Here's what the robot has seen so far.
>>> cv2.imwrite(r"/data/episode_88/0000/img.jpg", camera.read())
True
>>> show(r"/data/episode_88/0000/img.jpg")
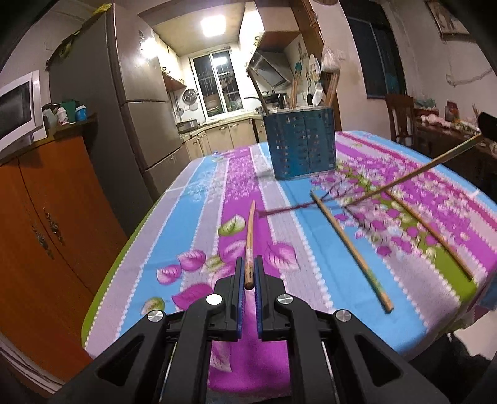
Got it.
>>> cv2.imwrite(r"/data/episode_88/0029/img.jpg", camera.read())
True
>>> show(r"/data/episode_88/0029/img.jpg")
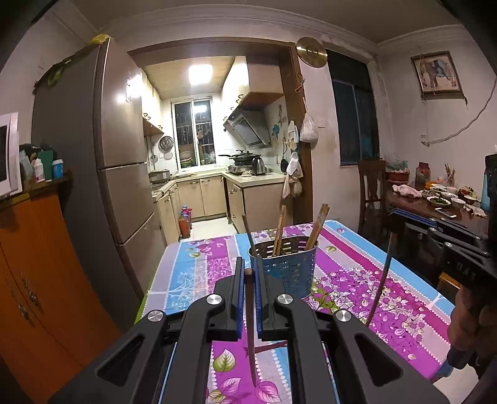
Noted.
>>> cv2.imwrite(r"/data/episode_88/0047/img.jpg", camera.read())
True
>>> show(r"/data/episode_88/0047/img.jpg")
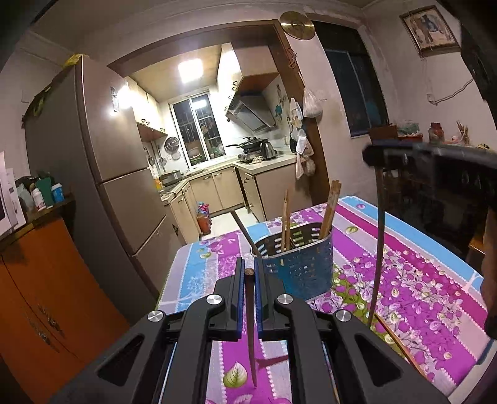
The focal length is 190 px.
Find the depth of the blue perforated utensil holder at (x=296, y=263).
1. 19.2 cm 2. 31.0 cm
2
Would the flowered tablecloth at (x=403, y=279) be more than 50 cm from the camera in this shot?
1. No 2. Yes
1
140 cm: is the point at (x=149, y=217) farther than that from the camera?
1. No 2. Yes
1
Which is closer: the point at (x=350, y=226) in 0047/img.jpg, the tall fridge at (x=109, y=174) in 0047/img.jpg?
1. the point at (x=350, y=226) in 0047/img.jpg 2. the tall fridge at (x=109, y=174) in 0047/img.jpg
1
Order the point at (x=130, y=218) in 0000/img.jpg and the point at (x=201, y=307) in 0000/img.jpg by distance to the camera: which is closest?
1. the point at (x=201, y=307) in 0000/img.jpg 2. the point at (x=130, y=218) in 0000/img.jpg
1
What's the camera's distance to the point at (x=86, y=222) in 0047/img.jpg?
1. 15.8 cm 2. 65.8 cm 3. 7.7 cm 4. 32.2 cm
2
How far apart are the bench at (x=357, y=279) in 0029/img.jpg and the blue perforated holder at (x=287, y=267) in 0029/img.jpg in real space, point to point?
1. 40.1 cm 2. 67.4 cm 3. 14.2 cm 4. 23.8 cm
4
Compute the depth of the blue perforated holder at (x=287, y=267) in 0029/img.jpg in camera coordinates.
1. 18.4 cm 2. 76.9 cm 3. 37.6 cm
3
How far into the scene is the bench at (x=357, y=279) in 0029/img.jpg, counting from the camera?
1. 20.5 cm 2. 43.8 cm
2
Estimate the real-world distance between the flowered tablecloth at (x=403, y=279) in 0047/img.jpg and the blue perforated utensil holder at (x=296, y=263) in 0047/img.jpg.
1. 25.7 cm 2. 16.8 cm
1
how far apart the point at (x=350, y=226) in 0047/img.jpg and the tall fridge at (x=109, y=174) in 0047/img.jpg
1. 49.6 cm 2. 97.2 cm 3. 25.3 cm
2
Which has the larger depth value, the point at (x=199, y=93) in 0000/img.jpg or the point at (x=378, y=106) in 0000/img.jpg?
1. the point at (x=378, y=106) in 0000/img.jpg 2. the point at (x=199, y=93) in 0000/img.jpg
2
